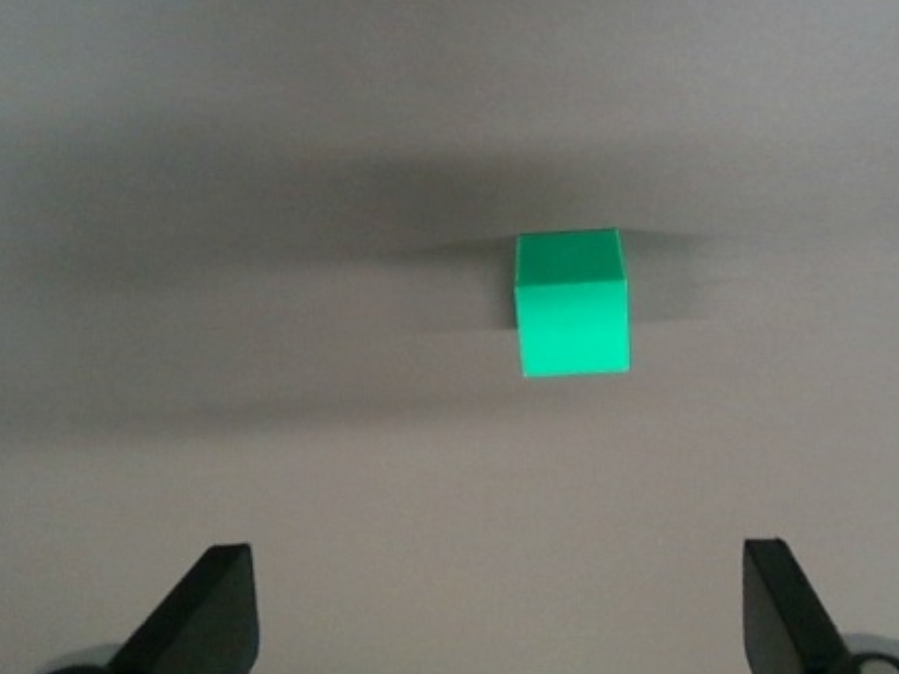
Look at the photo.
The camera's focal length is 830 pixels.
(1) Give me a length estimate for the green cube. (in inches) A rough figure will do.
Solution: Approx. 2 inches
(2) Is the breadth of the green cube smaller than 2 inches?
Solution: Yes
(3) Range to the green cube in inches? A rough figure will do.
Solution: Approx. 10 inches
